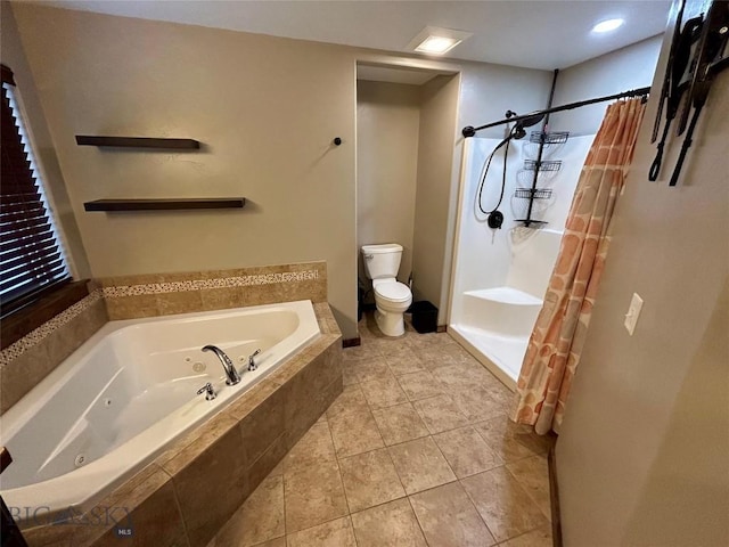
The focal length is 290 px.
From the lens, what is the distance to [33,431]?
1.25 metres

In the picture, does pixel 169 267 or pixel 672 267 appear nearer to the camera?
pixel 672 267

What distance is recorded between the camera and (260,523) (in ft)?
4.24

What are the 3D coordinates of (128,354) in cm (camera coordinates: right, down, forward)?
(-152, 52, 188)

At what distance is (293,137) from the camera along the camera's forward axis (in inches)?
78.5

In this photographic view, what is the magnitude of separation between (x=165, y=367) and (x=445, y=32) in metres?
2.75

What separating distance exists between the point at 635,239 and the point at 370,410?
162 cm

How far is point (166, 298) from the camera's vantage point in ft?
6.77

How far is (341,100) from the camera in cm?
200

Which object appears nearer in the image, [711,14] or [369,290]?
[711,14]

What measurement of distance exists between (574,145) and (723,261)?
2.16 meters

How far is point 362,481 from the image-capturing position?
1.47 m

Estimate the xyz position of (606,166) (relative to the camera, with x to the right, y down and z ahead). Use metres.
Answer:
(1.13, -0.50, 1.36)

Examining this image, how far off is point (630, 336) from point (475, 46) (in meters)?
1.97

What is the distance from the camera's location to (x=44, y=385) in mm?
1405

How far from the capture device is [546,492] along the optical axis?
1423 mm

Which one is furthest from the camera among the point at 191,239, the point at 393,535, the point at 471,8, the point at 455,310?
the point at 455,310

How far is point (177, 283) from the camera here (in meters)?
2.06

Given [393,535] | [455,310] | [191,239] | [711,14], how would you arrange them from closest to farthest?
[711,14] < [393,535] < [191,239] < [455,310]

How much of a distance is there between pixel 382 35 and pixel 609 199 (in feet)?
5.16

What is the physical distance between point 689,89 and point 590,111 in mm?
1782

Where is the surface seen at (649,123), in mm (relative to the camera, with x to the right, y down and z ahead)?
(1011, -531, 1038)

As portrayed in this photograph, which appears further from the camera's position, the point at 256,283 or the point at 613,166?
the point at 256,283
